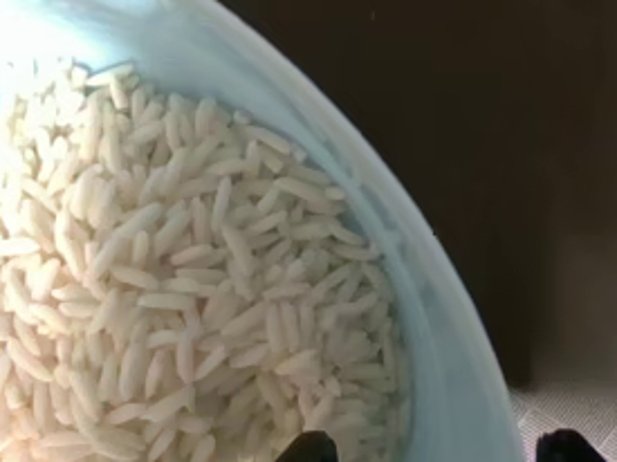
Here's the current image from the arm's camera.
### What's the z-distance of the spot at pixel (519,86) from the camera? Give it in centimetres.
9.6 centimetres

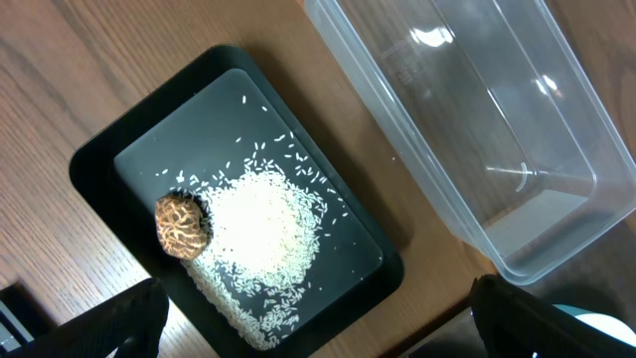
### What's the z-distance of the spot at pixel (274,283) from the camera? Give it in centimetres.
32.9 centimetres

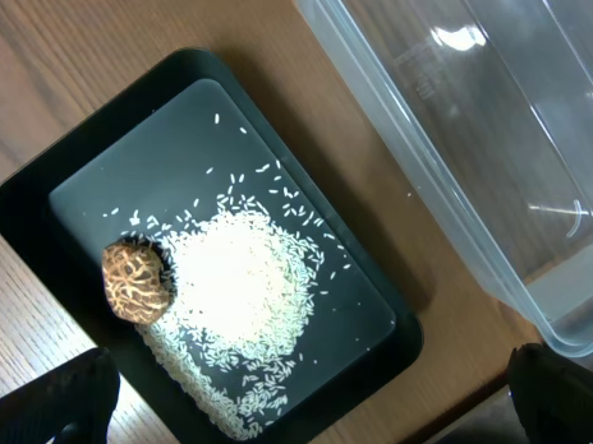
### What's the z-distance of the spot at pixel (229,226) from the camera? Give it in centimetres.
32.3 centimetres

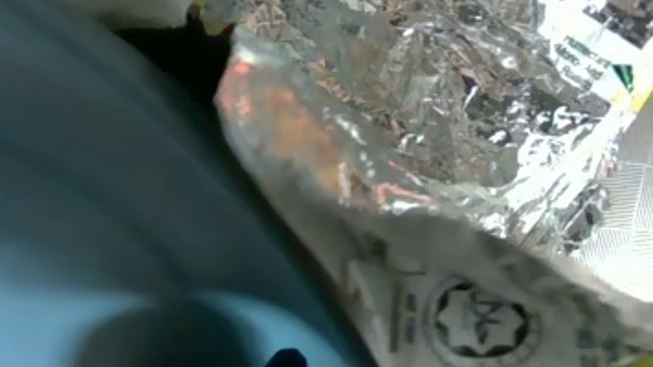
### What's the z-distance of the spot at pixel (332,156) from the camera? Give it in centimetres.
8.6 centimetres

